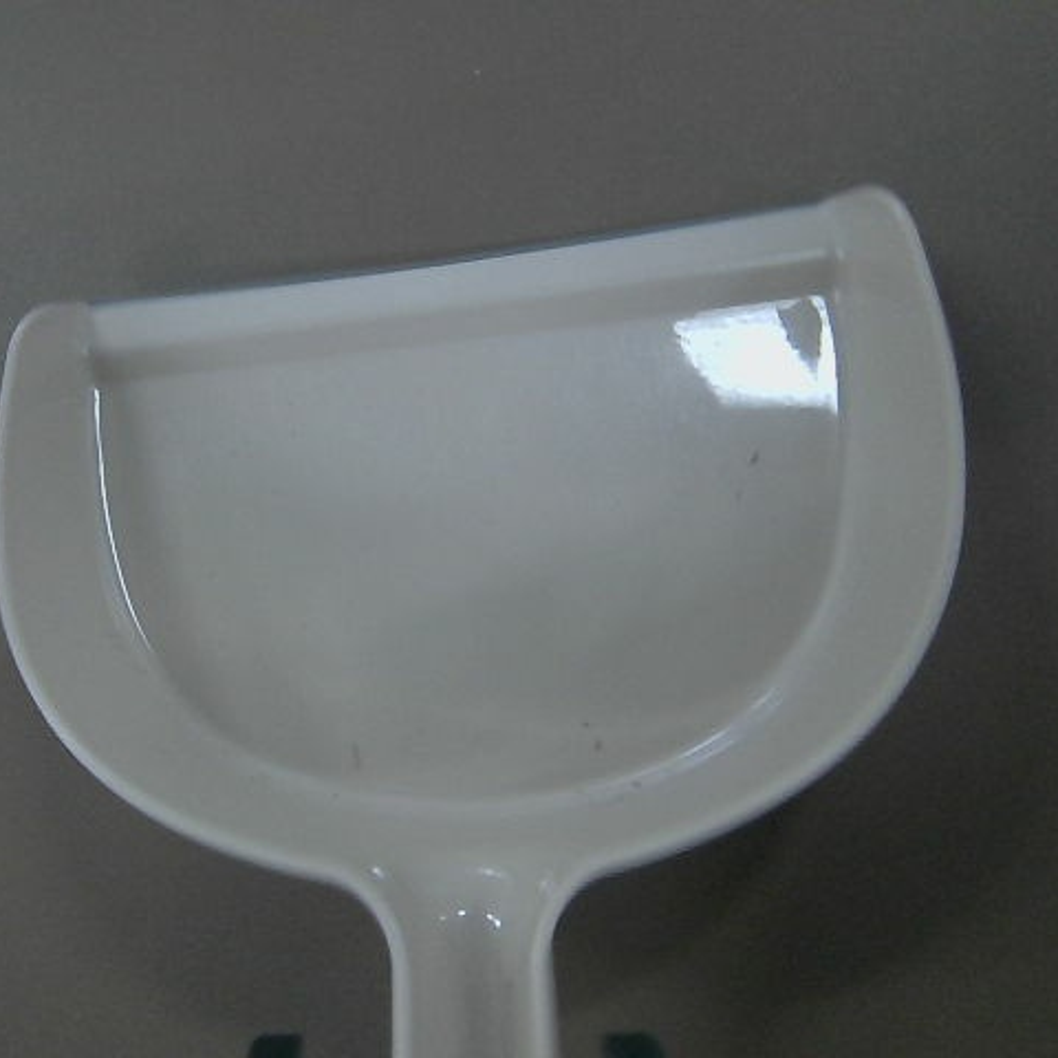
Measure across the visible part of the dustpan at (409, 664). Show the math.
True size: about 21.3 cm
Endpoints: (47, 717), (946, 588)
Apparent size = sqrt((946 - 47)^2 + (717 - 588)^2) = 908 px
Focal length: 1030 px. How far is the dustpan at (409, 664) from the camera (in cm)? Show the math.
Distance from the camera = focal length * true size / apparent size = 1030 * 21.3 / 908 = 24.2 cm
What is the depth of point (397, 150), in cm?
31.0
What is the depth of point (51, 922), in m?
0.29
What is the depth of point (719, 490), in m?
0.26
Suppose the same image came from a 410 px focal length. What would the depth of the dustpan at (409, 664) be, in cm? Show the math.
Distance from the camera = focal length * true size / apparent size = 410 * 21.3 / 908 = 9.6 cm
